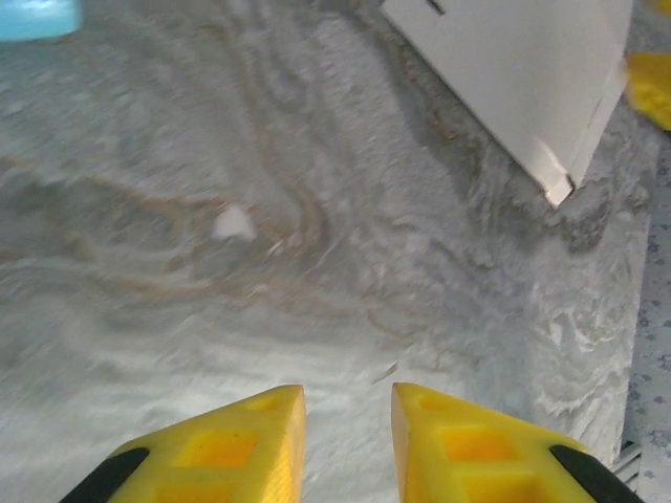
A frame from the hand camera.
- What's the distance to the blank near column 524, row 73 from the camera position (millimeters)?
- 343 mm.
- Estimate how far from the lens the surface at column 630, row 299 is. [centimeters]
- 54 cm.
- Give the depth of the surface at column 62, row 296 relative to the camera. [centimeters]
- 17 cm.
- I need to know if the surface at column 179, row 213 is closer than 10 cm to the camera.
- No.
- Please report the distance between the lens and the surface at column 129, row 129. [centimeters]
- 17 cm.
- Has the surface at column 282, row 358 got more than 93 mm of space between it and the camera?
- Yes.
